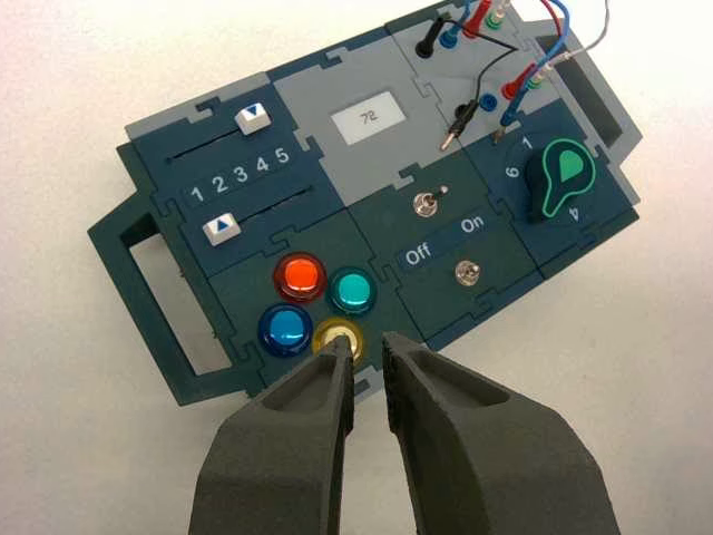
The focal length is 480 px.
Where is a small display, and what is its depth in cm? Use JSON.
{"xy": [369, 119], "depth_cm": 33.2}
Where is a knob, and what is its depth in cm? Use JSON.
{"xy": [558, 175], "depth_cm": 32.7}
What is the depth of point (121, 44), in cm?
40.1
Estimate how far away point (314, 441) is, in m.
0.076
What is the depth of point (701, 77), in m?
0.520
